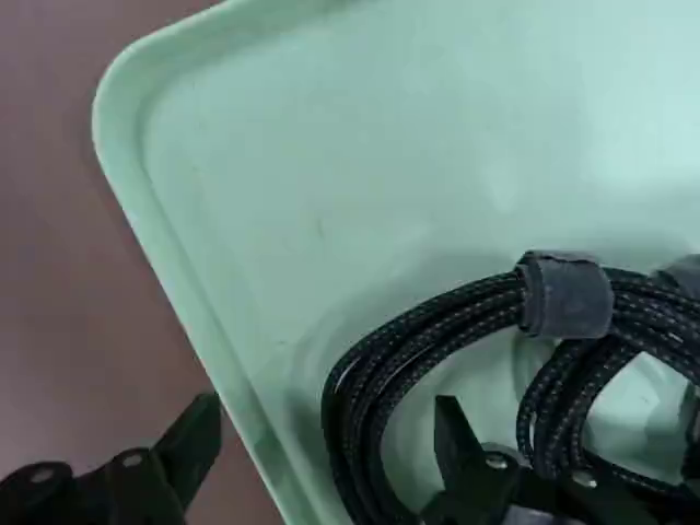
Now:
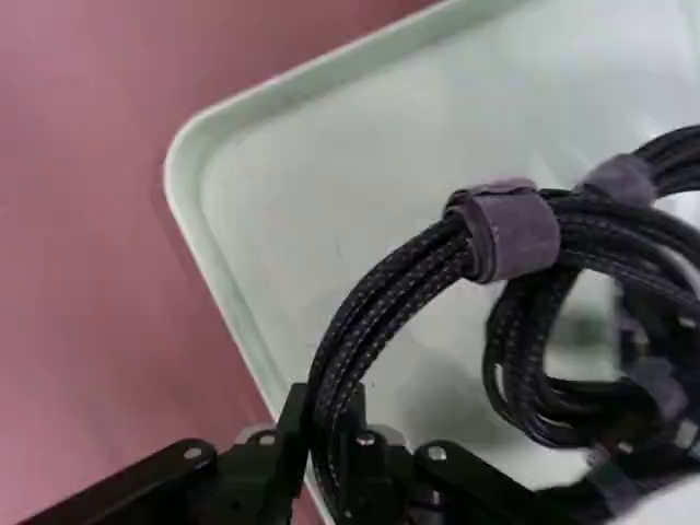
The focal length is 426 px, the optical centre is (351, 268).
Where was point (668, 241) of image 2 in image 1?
out of view
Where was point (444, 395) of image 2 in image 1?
hidden
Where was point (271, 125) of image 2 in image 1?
[233, 60]
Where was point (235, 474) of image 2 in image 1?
on the gripper
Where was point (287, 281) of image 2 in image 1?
[248, 259]
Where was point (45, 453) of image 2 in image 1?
out of view
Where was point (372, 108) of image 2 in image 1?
[362, 45]
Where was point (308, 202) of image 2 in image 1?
[278, 163]
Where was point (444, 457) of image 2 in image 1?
on the gripper
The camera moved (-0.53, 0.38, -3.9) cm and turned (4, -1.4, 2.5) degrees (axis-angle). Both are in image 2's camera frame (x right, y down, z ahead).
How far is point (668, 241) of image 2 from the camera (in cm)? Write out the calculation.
Match in image 1: out of view, so can't triangulate
Estimated depth ~ 12.1 cm
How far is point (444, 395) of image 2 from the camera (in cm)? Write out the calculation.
Match in image 1: hidden, so can't triangulate
Estimated depth ~ 22.4 cm
